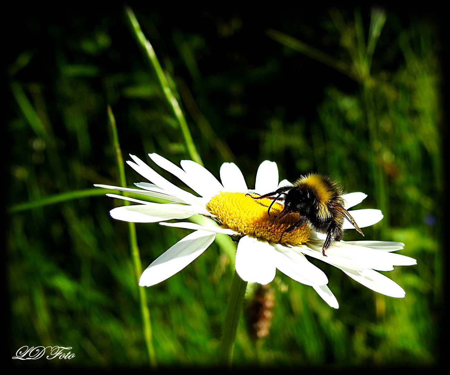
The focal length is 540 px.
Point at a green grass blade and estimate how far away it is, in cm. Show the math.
Pixel: (134, 247)
Opposite edges: (109, 107), (154, 366)
Span in pixels = sqrt((154 - 109)**2 + (366 - 107)**2) = 263 px
True span ~ 4.2 cm
Distance from the camera = focal length * true span / span in pixels = 540 * 4.2 / 263 = 8.6 cm
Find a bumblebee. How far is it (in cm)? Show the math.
Pixel: (314, 206)
Opposite edges: (250, 196), (363, 234)
Span in pixels = sqrt((363 - 250)**2 + (234 - 196)**2) = 119 px
True span ~ 1.9 cm
Distance from the camera = focal length * true span / span in pixels = 540 * 1.9 / 119 = 8.6 cm
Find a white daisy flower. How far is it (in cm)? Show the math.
Pixel: (252, 230)
Opposite edges: (95, 185), (414, 264)
Span in pixels = sqrt((414 - 95)**2 + (264 - 185)**2) = 329 px
True span ~ 4.9 cm
Distance from the camera = focal length * true span / span in pixels = 540 * 4.9 / 329 = 8.0 cm
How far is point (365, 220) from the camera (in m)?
0.093
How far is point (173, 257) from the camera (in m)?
0.073
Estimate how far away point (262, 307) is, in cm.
10.5
